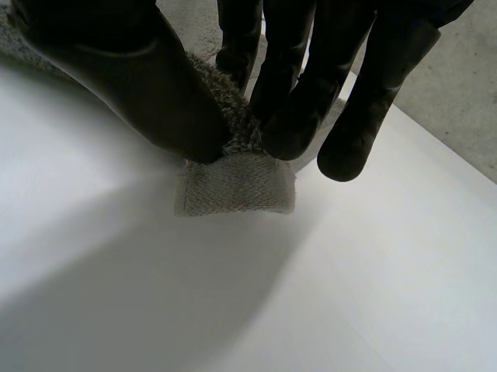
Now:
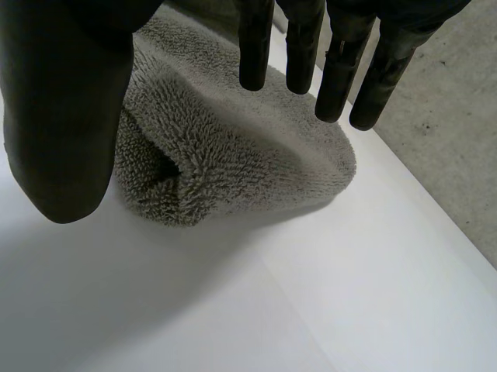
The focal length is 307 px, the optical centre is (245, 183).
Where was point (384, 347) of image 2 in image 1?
[332, 231]
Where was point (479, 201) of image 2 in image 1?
[454, 108]
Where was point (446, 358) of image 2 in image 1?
[408, 239]
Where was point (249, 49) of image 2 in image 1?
moved
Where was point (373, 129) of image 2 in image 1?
hidden
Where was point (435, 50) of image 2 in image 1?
out of view
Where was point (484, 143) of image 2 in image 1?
[448, 48]
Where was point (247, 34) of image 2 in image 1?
moved
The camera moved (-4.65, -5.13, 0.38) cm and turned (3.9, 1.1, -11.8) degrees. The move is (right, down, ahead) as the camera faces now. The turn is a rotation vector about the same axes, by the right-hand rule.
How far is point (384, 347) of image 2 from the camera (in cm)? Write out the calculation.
Match in image 1: (332, 231)
Lens distortion: small
Without the rotation = (332, 231) rotated by (-3.9, -1.1, 11.8) degrees = (313, 269)
Parallax in y = 269 − 347 = -78 px
Pixels from centre = 269 − 183 = 86 px
Depth = (focal length × move down − pixels from centre × move ahead) / parallax = (307 × (-5.13) − 86 × 0.38) / (-78) = (-1574.91 − 32.68) / (-78) = -1607.59 / (-78) = 20.6 cm
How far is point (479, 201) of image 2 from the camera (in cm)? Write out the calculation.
Match in image 1: (454, 108)
Lens distortion: small
Without the rotation = (454, 108) rotated by (-3.9, -1.1, 11.8) degrees = (452, 173)
Parallax in y = 173 − 201 = -28 px
Pixels from centre = 173 − 183 = -10 px
Depth = (focal length × move down − pixels from centre × move ahead) / parallax = (307 × (-5.13) − (-10) × 0.38) / (-28) = (-1574.91 − (-3.8)) / (-28) = -1571.11 / (-28) = 56.1 cm
